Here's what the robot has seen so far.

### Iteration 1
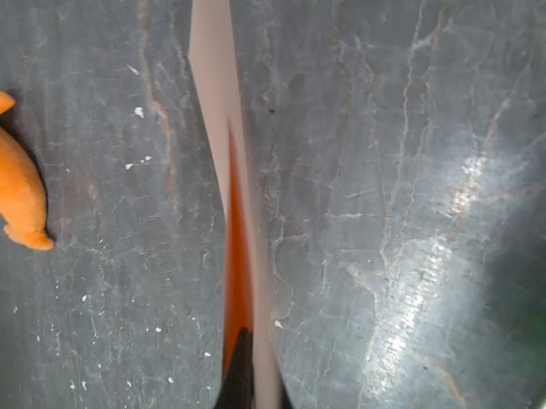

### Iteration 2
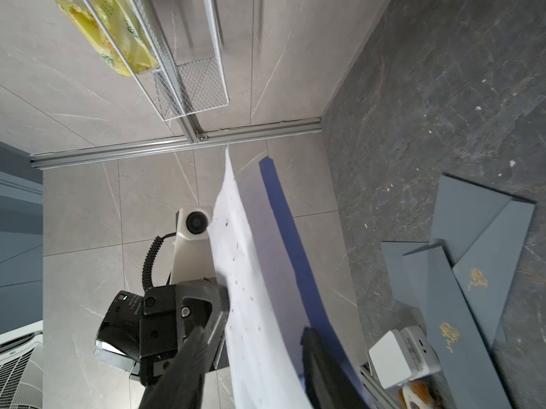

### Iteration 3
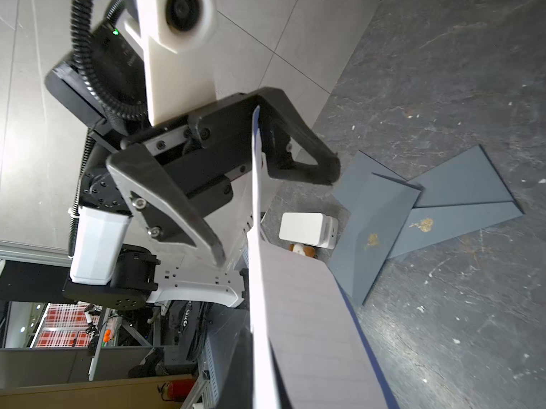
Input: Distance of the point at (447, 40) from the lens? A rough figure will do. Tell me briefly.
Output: Somewhere near 46 cm.
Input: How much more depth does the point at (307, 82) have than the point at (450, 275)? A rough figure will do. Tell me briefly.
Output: Looks like 34 cm.
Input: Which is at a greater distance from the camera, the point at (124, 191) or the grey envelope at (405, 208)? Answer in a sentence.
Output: The grey envelope at (405, 208) is farther.
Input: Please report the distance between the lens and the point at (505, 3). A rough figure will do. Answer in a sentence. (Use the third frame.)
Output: It's roughly 40 cm from the lens.
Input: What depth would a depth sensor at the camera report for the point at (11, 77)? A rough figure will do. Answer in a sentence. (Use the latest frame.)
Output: The depth is 46 cm.
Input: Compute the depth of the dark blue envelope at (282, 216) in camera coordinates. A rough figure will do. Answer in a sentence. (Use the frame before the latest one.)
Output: The camera is 11 cm from the dark blue envelope at (282, 216).
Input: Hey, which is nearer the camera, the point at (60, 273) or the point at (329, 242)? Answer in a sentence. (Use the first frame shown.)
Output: The point at (329, 242) is closer to the camera.
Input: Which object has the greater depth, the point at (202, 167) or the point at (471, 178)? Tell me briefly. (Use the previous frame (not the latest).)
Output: Probably the point at (202, 167).
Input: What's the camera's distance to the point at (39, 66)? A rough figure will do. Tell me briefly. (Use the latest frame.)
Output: 47 cm.
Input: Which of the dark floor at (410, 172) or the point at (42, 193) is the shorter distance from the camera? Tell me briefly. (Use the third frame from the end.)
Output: The dark floor at (410, 172).
